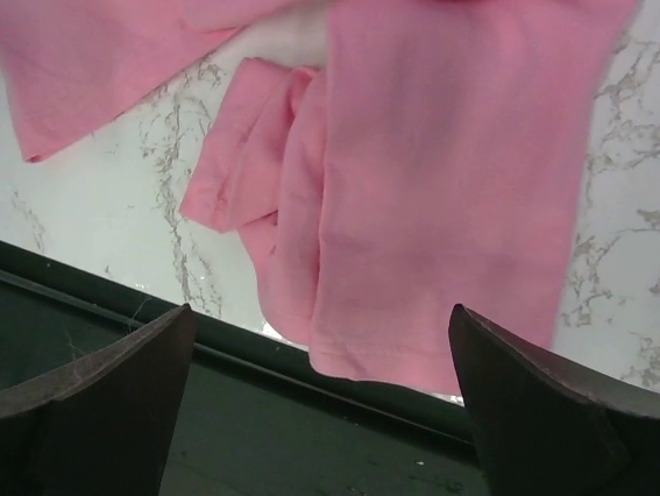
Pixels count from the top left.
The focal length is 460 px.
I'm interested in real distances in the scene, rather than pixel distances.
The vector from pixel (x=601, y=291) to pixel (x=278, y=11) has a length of 19.7 centimeters.
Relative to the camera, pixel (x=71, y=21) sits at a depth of 24.8 centimeters.
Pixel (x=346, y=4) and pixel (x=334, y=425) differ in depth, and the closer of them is pixel (x=346, y=4).
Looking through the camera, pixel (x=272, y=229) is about 22.3 centimeters away.
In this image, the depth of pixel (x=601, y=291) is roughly 20.2 centimeters.
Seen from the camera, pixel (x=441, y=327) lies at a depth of 22.2 centimeters.
